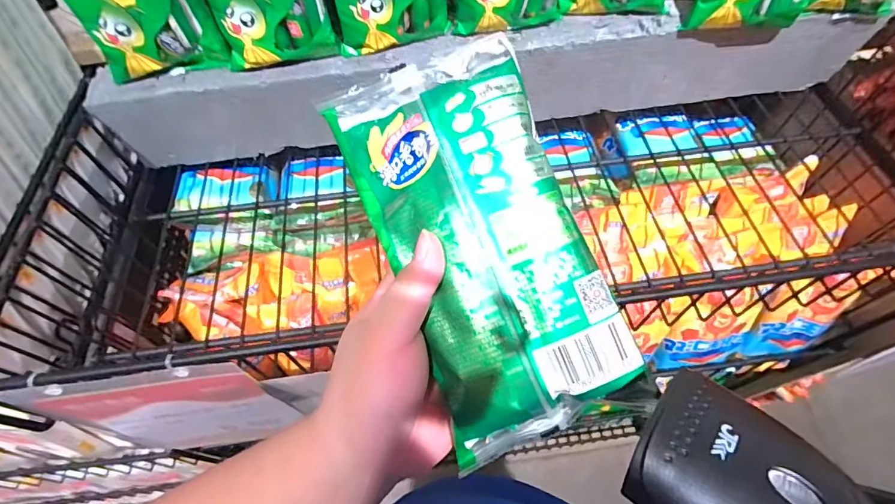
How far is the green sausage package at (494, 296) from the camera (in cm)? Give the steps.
Edges: (404, 67), (557, 429)
True size ~ 19.7 cm
Apparent size = sqrt((557 - 404)**2 + (429 - 67)**2) = 393 px
Focal length ~ 430 px
Depth = focal length * true size / apparent size = 430 * 19.7 / 393 = 21.6 cm
